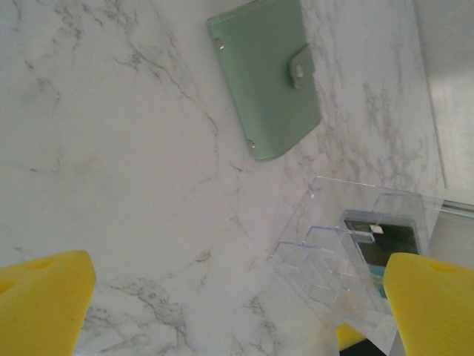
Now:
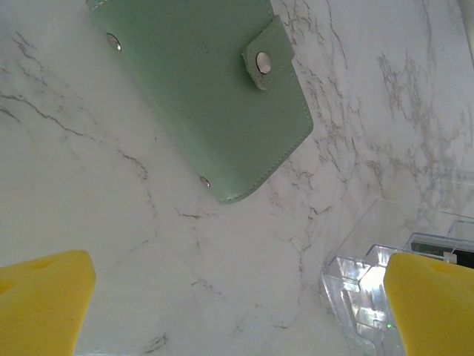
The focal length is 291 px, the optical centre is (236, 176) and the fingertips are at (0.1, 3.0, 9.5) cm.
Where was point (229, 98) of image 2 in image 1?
[277, 90]
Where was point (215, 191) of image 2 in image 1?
[255, 152]
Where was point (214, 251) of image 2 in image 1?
[246, 198]
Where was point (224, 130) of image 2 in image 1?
[270, 109]
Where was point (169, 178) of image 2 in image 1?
[229, 138]
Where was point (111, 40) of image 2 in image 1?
[217, 43]
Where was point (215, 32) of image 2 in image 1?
[275, 47]
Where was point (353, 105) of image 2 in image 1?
[344, 115]
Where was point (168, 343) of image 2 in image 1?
[210, 259]
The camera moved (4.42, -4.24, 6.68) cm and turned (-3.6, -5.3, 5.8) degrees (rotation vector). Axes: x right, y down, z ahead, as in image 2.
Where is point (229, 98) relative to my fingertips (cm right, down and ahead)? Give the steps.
Same point in image 1: (277, 90)
Lens distortion: small
Corrected for the turn = (277, 90) rotated by (3.6, 5.3, -5.8) degrees = (296, 63)
Shift in x = 296 − 229 = 67 px
Pixels from centre = 296 − 236 = 60 px
Depth = (focal length × move right − pixels from centre × move ahead) / shift = (291 × 4.42 − 60 × 6.68) / 67 = (1286.22 − 400.8) / 67 = 885.42 / 67 = 13.2 cm
Right of the camera = (x − centre x) × depth / focal length = (229 − 236) × 13.2 / 291 = -0.3 cm
Down from the camera = (y − centre y) × depth / focal length = (98 − 176) × 13.2 / 291 = -3.5 cm
From the fingertips = (right, down, depth) − fingertips = (-0.3, -3.5, 13.2) − (0.1, 3.0, 9.5) = (-0.4, -6.5, 3.7) cm
Between the fingers? no
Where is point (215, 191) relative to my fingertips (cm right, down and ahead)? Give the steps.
Same point in image 1: (255, 152)
Lens distortion: small
Corrected for the turn = (255, 152) rotated by (3.6, 5.3, -5.8) degrees = (279, 130)
Shift in x = 279 − 215 = 64 px
Pixels from centre = 279 − 236 = 43 px
Depth = (focal length × move right − pixels from centre × move ahead) / shift = (291 × 4.42 − 43 × 6.68) / 64 = (1286.22 − 287.24) / 64 = 998.98 / 64 = 15.6 cm
Right of the camera = (x − centre x) × depth / focal length = (215 − 236) × 15.6 / 291 = -1.1 cm
Down from the camera = (y − centre y) × depth / focal length = (191 − 176) × 15.6 / 291 = 0.8 cm
From the fingertips = (right, down, depth) − fingertips = (-1.1, 0.8, 15.6) − (0.1, 3.0, 9.5) = (-1.2, -2.2, 6.1) cm
Between the fingers? no
